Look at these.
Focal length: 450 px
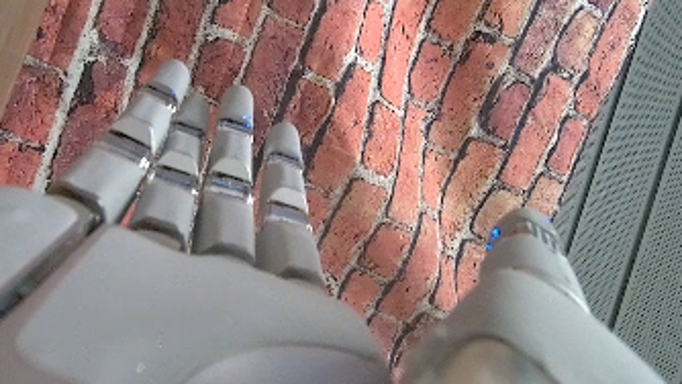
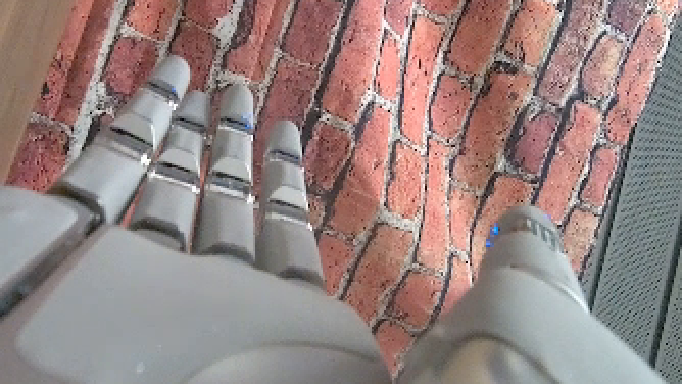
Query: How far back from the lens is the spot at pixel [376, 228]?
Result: Around 65.8 cm
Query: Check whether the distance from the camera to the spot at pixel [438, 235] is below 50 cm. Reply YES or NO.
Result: NO
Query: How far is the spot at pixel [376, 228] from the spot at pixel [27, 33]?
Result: Around 47.7 cm
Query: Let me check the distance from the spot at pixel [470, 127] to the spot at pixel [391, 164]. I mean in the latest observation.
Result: Around 16.5 cm
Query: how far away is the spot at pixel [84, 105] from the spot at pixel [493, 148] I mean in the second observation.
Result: Around 59.5 cm
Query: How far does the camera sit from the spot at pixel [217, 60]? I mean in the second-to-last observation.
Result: Around 59.5 cm
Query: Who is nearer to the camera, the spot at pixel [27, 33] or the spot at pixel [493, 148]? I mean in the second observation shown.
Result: The spot at pixel [27, 33]
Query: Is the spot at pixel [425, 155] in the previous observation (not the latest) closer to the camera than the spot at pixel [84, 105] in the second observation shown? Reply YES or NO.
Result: NO
